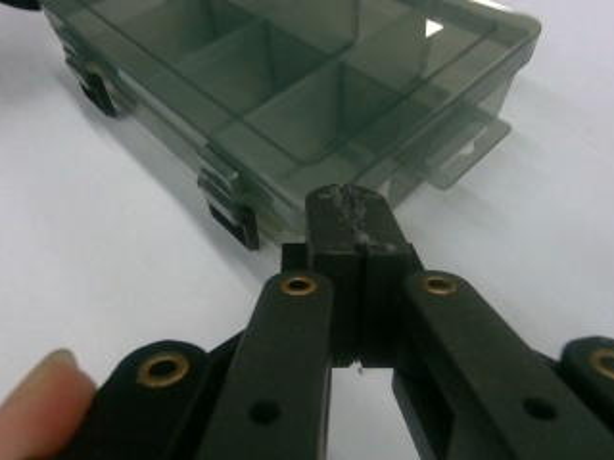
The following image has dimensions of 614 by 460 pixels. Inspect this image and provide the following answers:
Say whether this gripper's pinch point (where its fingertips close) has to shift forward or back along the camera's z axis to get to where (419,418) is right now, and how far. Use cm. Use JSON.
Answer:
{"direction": "back", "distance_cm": 4.2}

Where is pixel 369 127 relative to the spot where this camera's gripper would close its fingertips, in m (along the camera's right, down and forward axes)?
(0.011, -0.041, 0.029)

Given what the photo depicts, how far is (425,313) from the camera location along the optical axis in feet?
0.222

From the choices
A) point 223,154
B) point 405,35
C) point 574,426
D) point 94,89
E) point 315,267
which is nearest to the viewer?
point 574,426

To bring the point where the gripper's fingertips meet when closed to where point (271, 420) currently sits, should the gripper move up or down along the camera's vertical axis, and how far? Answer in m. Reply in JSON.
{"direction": "down", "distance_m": 0.017}

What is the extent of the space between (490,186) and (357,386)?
0.341ft

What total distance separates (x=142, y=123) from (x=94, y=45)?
42mm

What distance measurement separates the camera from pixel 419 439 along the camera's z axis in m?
0.072

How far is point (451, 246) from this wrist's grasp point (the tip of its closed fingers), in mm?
70

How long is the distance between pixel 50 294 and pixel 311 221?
128mm

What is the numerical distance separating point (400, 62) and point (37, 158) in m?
0.180

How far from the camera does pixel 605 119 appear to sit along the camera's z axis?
0.199 m

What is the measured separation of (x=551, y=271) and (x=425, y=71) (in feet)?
0.292

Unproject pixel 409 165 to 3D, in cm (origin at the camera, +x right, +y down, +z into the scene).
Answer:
(3.6, -2.2, 14.4)

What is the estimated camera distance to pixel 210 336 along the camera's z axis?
0.149 metres

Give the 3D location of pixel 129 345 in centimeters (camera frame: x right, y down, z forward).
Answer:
(-6.3, 4.1, 14.9)

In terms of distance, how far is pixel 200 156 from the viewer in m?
0.145

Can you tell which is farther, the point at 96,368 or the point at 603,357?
the point at 96,368

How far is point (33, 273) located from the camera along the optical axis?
6.70 inches

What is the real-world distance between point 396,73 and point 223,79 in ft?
0.242

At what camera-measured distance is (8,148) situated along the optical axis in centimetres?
21.5

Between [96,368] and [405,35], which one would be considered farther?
[405,35]

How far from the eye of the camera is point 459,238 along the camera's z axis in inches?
6.54

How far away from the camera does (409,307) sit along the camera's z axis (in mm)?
72

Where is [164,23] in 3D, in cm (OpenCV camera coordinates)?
(-7.0, -10.1, 20.4)

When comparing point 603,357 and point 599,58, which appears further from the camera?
point 599,58

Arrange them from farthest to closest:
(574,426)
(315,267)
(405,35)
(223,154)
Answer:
(405,35) > (223,154) > (315,267) > (574,426)
